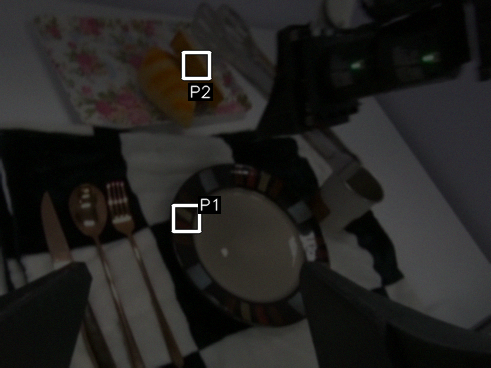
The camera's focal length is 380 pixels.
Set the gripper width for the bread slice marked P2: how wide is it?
Around 0.03 metres, I'd say.

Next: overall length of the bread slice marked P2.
My estimate is 0.11 metres.

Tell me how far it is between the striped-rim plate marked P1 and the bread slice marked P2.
Just about 0.23 metres.

